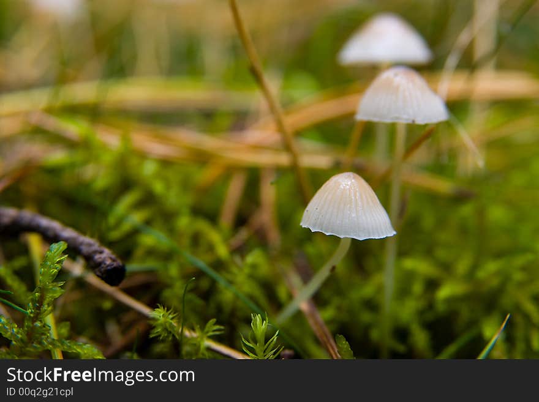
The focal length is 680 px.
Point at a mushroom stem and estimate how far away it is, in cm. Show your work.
Pixel: (392, 240)
Opposite edges: (383, 356), (402, 123)
Apparent size = √((402 - 383)² + (356 - 123)²) = 234 px
Physical size ≈ 3.5 cm
Depth = focal length · physical size / apparent size = 680 · 3.5 / 234 = 10.2 cm
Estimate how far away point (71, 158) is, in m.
0.13
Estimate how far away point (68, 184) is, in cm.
12.4
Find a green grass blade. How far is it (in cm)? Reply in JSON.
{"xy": [493, 339], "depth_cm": 9.1}
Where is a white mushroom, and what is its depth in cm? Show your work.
Pixel: (343, 222)
Opposite edges: (280, 322), (365, 182)
Apparent size = √((365 - 280)² + (322 - 182)²) = 164 px
Physical size ≈ 2.0 cm
Depth = focal length · physical size / apparent size = 680 · 2.0 / 164 = 8.3 cm
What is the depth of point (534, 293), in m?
0.11
